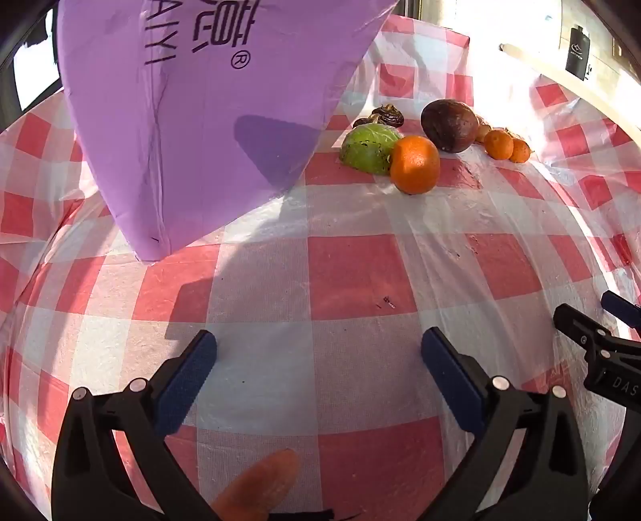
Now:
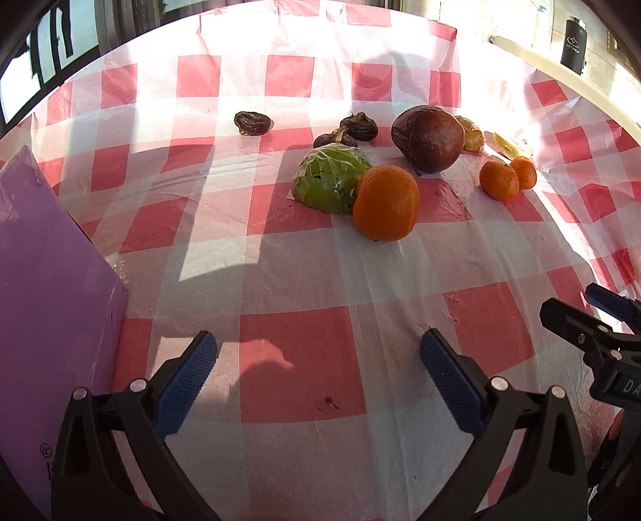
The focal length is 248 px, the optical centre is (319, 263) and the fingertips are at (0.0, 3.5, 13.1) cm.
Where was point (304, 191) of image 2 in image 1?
[352, 156]
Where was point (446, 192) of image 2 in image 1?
[461, 169]
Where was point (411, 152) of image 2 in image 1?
[434, 134]
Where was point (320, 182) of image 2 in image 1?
[366, 149]
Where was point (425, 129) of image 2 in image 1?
[446, 114]
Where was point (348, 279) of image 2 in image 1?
[392, 217]
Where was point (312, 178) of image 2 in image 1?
[359, 146]
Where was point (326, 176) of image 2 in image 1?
[371, 144]
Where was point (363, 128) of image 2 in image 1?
[392, 117]
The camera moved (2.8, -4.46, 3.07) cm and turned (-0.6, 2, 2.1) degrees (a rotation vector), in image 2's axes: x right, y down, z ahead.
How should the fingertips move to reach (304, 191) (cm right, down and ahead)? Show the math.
Match in image 1: (352, 156)
Lens distortion: too large to triangulate
Estimated depth ≈ 16.5 cm
Right of the camera ≈ -1.1 cm
Down from the camera ≈ -5.0 cm
From the fingertips = (right, down, depth) - fingertips = (-1.1, -5.0, 16.5) - (0.0, 3.5, 13.1) = (-1.1, -8.5, 3.4) cm
If I closed now, would that point be between the fingertips? no
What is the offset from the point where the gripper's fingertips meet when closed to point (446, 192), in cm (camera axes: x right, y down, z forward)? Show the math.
Match in image 1: (461, 169)
Lens distortion: too large to triangulate
Estimated depth ≈ 18.8 cm
Right of the camera ≈ 10.9 cm
Down from the camera ≈ -6.2 cm
From the fingertips = (right, down, depth) - fingertips = (10.9, -6.2, 18.8) - (0.0, 3.5, 13.1) = (10.9, -9.7, 5.7) cm
If I closed now, would that point be between the fingertips? no
